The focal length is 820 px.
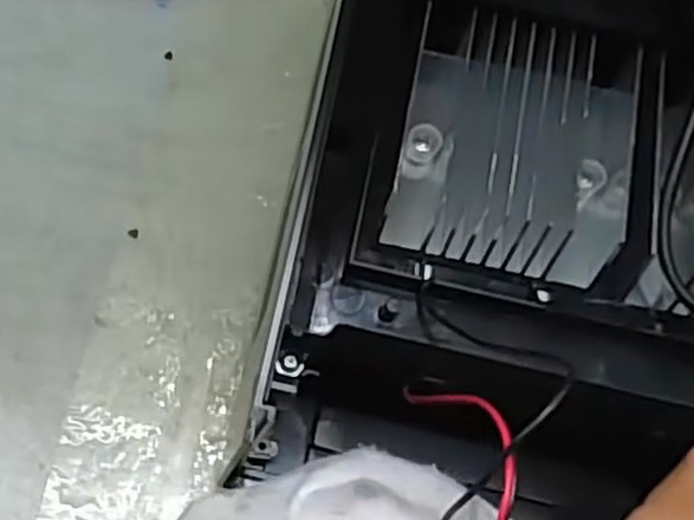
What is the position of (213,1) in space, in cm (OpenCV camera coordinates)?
(-6.4, -12.3, 39.4)

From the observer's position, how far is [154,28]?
1.264ft

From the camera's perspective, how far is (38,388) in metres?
0.315

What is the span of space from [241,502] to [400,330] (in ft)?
0.240

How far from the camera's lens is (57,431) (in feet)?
1.017

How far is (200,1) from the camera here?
393 millimetres

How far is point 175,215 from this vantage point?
0.354 metres

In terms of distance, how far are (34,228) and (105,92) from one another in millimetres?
75

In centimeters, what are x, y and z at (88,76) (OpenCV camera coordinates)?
(-12.0, -8.6, 37.3)

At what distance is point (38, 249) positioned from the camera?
13.29 inches

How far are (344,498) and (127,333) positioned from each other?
6.37 inches

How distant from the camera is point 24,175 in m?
0.351

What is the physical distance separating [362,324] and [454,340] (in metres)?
0.028

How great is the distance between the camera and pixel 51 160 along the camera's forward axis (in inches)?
14.02

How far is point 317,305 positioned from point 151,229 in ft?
0.428

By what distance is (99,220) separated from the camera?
34.9 centimetres

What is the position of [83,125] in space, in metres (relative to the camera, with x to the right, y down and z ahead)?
(-0.120, -0.062, 0.365)

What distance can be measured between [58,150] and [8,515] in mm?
162
